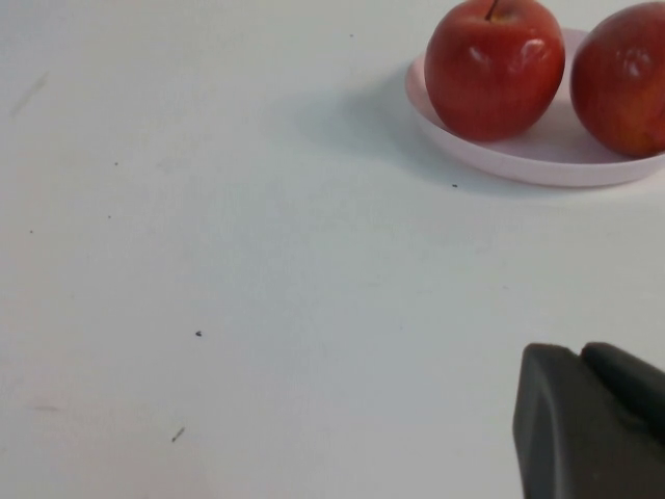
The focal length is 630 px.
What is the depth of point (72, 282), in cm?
31.5
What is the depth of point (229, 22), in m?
0.561
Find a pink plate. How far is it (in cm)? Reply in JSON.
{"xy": [557, 153], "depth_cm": 37.7}
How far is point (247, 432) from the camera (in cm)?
24.6
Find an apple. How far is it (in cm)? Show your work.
Pixel: (495, 57)
Opposite edges: (425, 70), (562, 70)
Apparent span = 562 - 425 = 137 px
True span ~ 7.6 cm
Depth = focal length * true span / apparent span = 630 * 7.6 / 137 = 34.9 cm
